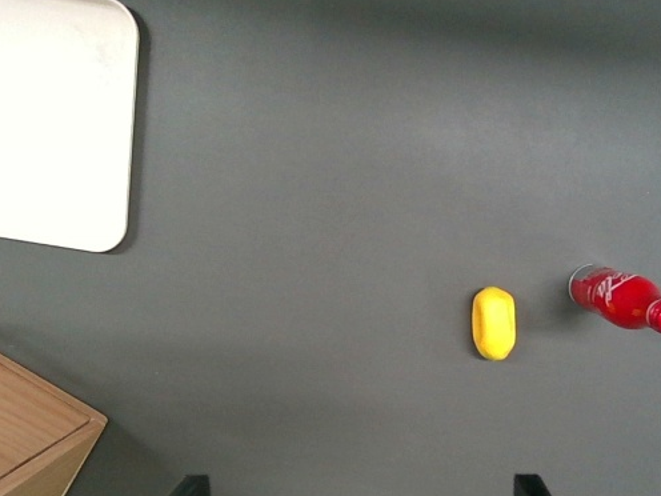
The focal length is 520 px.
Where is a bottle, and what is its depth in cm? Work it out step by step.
Position in the image: (627, 299)
Endpoints: (623, 327), (637, 275)
Size in the image = sqrt((637 - 623)^2 + (327 - 275)^2) = 54 px
True size: about 5.2 cm
Depth = focal length * true size / size in the image = 520 * 5.2 / 54 = 50.1 cm
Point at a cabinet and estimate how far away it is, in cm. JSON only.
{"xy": [9, 455], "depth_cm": 48.7}
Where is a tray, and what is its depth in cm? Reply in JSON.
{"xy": [48, 136], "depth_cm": 55.9}
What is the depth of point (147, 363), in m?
0.606
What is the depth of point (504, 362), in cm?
60.6
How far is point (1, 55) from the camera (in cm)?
54.4
